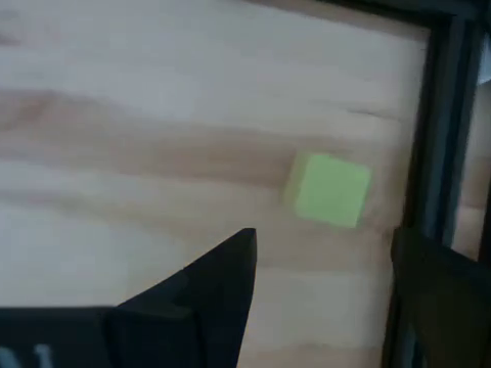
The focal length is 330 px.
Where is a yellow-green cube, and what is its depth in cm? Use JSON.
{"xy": [327, 189], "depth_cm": 14.7}
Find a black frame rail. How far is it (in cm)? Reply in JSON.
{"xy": [441, 153], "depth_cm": 16.7}
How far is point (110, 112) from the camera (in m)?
0.15
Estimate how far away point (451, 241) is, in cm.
17.3
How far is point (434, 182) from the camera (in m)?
0.17
